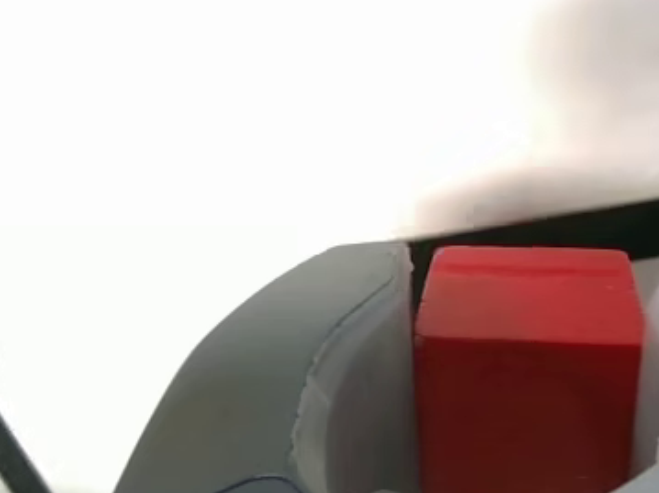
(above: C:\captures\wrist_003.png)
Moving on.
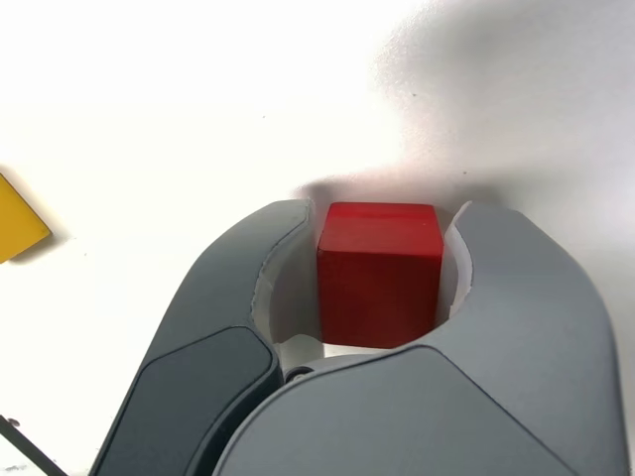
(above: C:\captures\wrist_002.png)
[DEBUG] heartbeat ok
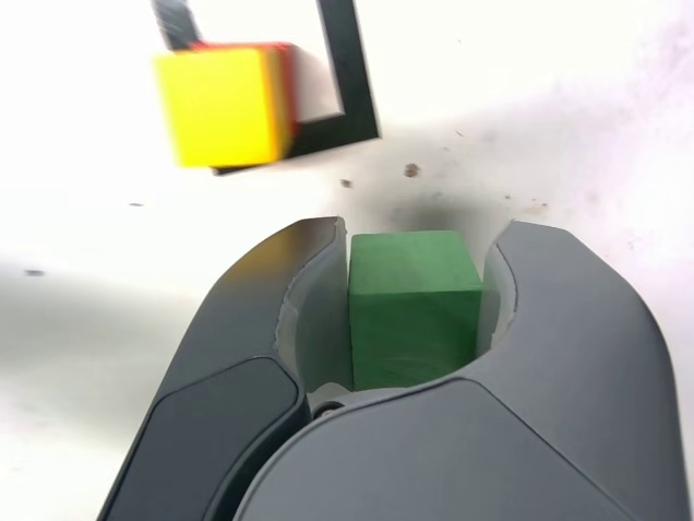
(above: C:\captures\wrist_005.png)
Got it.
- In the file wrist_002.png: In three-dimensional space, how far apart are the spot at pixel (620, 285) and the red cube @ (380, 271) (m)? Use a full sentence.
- The real-world distance between the spot at pixel (620, 285) and the red cube @ (380, 271) is approximately 0.109 meters.
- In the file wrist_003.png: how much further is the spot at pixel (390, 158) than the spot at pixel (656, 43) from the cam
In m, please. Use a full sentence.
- Subtracting the depth of the spot at pixel (656, 43) from that of the spot at pixel (390, 158) gives 0.030 meters.
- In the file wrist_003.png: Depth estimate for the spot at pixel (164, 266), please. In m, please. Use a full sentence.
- From the lens, the spot at pixel (164, 266) is about 0.237 meters away.
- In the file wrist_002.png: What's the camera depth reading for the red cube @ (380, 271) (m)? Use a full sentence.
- The red cube @ (380, 271) sits 0.118 meters from the camera.
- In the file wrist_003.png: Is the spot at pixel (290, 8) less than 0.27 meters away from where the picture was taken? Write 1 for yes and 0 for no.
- 1
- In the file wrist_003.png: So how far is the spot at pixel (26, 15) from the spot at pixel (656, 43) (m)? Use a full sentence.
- The spot at pixel (656, 43) lies at a distance from the spot at pixel (26, 15) of about 0.167 meters.
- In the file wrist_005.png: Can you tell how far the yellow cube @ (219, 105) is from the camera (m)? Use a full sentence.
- Seen from the camera, the yellow cube @ (219, 105) lies at a depth of 0.155 meters.
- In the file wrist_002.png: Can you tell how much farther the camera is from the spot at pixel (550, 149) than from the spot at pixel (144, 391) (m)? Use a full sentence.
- Subtracting the depth of the spot at pixel (144, 391) from that of the spot at pixel (550, 149) gives 0.067 meters.
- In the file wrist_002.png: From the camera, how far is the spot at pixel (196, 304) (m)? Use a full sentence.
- From the lens, the spot at pixel (196, 304) is about 0.084 meters away.
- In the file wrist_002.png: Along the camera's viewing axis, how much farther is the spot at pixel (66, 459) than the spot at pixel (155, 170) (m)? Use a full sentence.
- Depth-wise, the spot at pixel (66, 459) exceeds the spot at pixel (155, 170) by 0.131 meters.
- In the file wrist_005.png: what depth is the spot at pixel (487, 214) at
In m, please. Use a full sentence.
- The distance between the lens and the spot at pixel (487, 214) is 0.260 meters.
